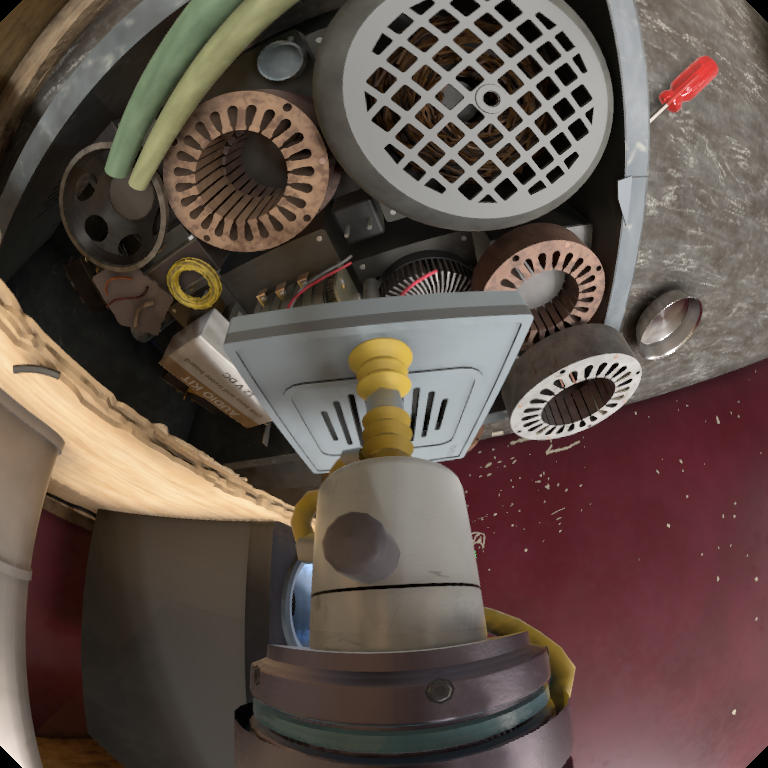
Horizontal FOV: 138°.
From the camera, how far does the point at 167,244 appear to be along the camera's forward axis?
18.7 cm

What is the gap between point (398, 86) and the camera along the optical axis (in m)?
0.089

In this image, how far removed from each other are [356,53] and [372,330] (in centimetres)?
11.6

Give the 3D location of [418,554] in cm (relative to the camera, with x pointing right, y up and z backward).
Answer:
(0.7, -3.3, -5.4)

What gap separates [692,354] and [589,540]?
485 mm

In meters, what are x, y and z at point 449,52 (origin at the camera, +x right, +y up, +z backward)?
(0.032, 0.161, -0.092)

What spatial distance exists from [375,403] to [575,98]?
218 millimetres

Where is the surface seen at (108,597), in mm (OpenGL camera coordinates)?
(-270, -210, -176)

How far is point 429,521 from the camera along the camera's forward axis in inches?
2.38

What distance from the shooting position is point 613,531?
490mm

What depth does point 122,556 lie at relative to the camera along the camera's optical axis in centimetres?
20.2

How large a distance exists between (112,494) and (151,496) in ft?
0.208

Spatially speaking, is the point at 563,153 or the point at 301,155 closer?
the point at 563,153

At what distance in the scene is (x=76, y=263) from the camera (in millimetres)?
209

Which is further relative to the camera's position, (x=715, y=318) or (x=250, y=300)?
(x=715, y=318)

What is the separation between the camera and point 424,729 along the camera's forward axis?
0.024 meters

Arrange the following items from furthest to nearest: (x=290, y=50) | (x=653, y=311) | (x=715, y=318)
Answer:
1. (x=715, y=318)
2. (x=653, y=311)
3. (x=290, y=50)

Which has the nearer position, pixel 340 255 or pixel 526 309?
pixel 526 309

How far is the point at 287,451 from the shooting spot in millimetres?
367

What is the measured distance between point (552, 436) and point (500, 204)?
0.794 ft

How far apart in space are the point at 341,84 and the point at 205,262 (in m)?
0.146

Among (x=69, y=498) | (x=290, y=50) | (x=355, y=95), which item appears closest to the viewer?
(x=355, y=95)

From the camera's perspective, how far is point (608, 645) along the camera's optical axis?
35.4cm
